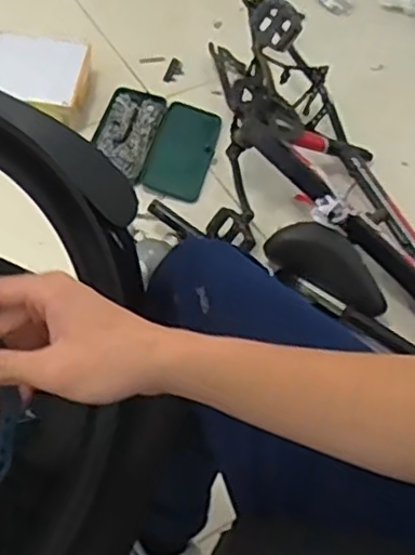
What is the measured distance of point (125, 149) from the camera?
53.37 inches

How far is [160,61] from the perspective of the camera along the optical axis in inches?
61.18

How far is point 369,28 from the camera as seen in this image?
168.3 cm

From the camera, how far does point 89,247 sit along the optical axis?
0.52 m

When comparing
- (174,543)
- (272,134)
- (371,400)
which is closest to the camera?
(371,400)

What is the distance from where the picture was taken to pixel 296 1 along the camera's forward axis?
170.8 cm

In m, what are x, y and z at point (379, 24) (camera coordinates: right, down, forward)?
(0.435, -0.643, 1.699)

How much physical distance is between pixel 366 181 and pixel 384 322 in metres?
0.30

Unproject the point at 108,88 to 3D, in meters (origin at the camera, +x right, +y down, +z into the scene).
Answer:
(-0.215, -0.414, 1.427)

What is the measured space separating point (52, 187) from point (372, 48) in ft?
4.43

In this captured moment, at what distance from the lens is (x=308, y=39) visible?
1.63 m

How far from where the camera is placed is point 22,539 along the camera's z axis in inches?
20.01

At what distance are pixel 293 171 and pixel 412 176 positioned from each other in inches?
13.68

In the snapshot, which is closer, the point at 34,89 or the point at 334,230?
the point at 334,230

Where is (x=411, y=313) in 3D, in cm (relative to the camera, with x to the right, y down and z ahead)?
(34.9, 5.7, 121.9)

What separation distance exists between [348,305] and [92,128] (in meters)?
0.62

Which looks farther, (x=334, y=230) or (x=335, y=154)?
(x=335, y=154)

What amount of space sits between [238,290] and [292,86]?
3.359 feet

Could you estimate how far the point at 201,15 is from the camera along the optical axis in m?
1.60

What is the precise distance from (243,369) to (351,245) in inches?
32.87

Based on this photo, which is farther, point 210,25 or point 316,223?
point 210,25

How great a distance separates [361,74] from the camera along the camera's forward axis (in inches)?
62.06

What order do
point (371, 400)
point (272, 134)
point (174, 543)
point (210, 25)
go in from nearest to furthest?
point (371, 400), point (174, 543), point (272, 134), point (210, 25)
